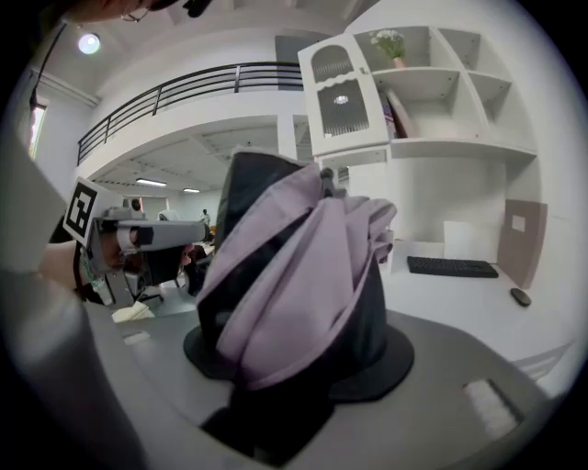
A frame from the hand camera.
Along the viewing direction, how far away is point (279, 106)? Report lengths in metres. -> 1.541
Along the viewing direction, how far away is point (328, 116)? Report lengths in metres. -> 0.465
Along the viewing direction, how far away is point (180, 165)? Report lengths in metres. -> 2.832
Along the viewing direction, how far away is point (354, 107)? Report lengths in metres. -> 0.405
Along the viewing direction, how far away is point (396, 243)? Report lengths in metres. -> 0.653
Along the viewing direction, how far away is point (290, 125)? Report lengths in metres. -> 1.638
